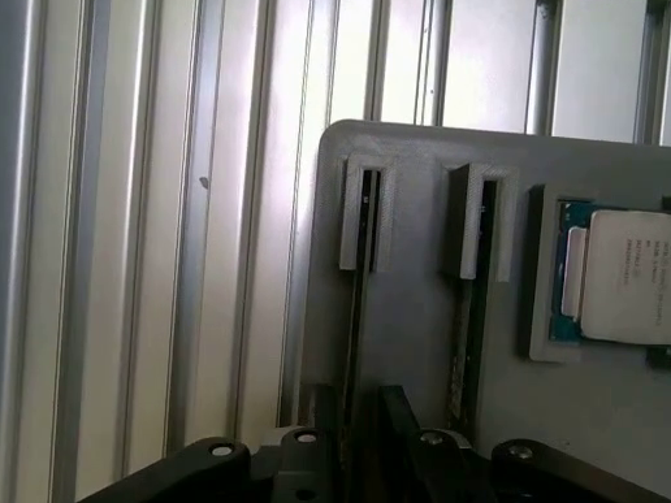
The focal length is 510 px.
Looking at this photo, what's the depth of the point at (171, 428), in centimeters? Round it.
I'd estimate 18 cm.
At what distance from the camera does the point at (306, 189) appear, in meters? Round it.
That's 0.18 m.
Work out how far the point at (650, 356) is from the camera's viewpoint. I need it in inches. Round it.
Its depth is about 7 in.
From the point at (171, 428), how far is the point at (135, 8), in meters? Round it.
About 0.15 m.
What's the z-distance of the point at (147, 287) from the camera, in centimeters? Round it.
About 18 cm.
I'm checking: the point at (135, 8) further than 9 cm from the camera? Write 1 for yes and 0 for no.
1
